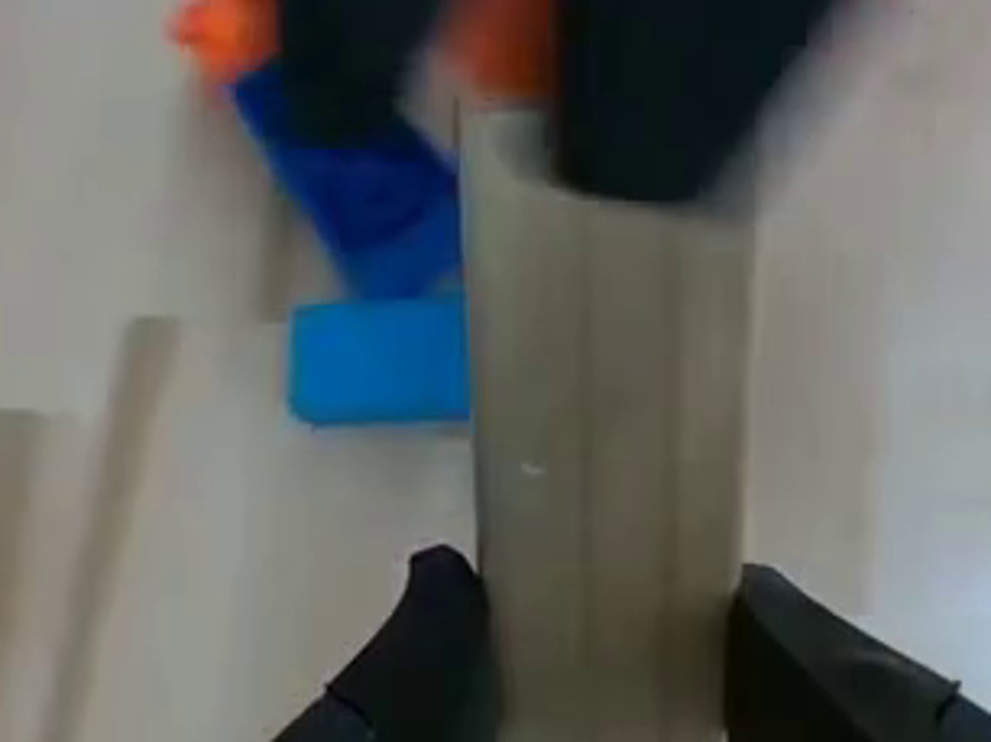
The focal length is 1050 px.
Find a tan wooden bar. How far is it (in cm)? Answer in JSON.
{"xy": [597, 455], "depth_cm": 9.0}
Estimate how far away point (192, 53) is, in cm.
28.0
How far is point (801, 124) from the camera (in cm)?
22.5
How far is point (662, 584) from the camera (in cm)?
9.5
